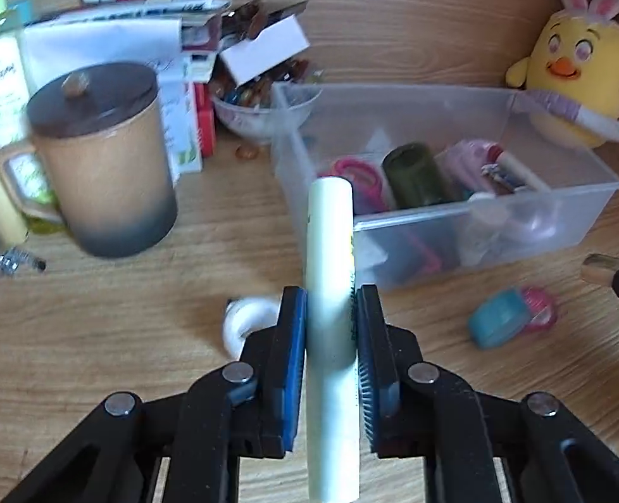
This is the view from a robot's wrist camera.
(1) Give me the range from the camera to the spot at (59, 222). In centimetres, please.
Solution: Seen from the camera, the spot at (59, 222) lies at a depth of 24.3 centimetres.
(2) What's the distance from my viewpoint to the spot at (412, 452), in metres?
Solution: The depth of the spot at (412, 452) is 0.068 metres.
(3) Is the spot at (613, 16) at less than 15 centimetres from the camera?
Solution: no
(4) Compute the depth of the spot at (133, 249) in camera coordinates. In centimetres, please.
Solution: The distance from the camera to the spot at (133, 249) is 25.1 centimetres.
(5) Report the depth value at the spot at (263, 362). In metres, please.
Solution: The distance from the camera to the spot at (263, 362) is 0.088 metres.
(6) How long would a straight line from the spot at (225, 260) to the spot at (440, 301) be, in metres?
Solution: Measured point to point, the spot at (225, 260) and the spot at (440, 301) are 0.148 metres apart.
